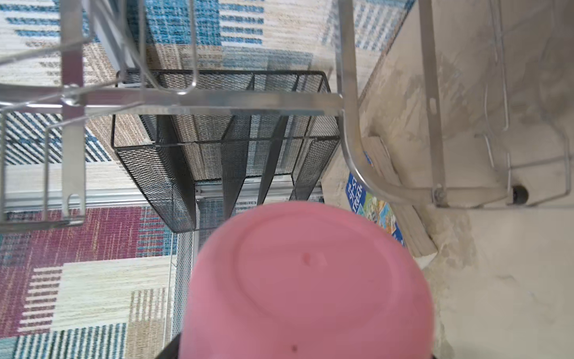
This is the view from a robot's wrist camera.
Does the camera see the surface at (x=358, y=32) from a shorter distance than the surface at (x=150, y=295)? Yes.
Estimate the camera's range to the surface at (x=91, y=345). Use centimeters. 58.1 centimetres.
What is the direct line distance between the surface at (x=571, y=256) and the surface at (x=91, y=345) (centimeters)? 80.3 centimetres.
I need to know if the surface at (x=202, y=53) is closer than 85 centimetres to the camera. Yes.
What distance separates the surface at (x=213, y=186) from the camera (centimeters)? 71.1 centimetres.
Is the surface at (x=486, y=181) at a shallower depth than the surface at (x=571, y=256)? No.
